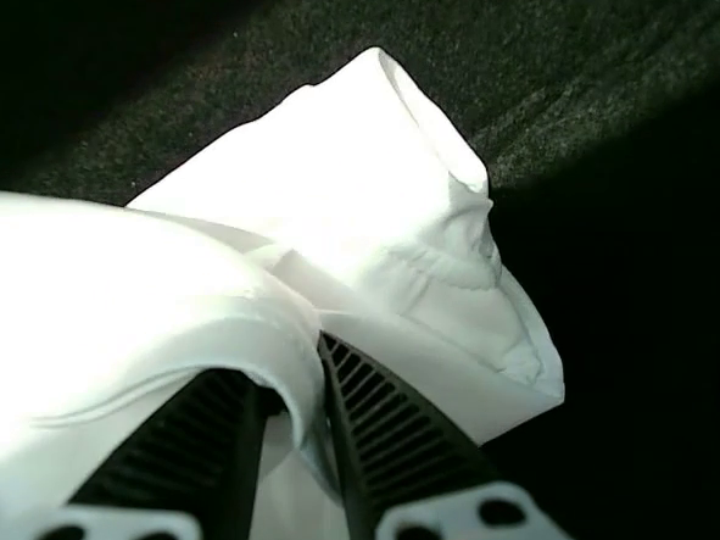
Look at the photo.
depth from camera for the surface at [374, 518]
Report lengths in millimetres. Roughly 80mm from the viewpoint.
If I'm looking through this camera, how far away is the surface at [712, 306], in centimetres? I'd estimate 16cm.
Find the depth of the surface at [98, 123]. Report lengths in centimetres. The surface at [98, 123] sits about 14cm away.
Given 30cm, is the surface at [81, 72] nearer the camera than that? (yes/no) yes
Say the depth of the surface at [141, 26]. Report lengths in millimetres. Somewhere near 137mm.
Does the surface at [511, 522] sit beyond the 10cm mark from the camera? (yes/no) no
